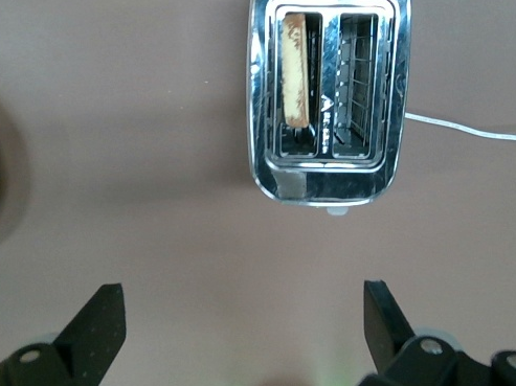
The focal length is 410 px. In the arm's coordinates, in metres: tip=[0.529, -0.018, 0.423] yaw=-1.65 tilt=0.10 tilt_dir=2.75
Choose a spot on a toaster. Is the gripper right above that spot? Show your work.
Toaster: pixel (330, 24)
Where the gripper would land: (265, 150)
Offset right in the image ≈ 0.063 m
Offset up in the image ≈ 0.121 m
Image right, in the arm's axes = (cos(yaw), sin(yaw)) = (cos(-1.65), sin(-1.65)) = (-0.079, -0.997)
Image up, in the arm's axes = (-sin(yaw), cos(yaw)) = (0.997, -0.079)
Move = offset right × image right + offset up × image up = 0.063 × (-0.079, -0.997) + 0.121 × (0.997, -0.079) = (0.116, -0.072) m
New position = tip + move = (0.529, -0.018) + (0.116, -0.072) = (0.645, -0.090) m
Length of the move = √(0.116² + (-0.072)²) = 0.137 m
Lined up (within 0.02 m)? 0.137 ≥ 0.02, so no
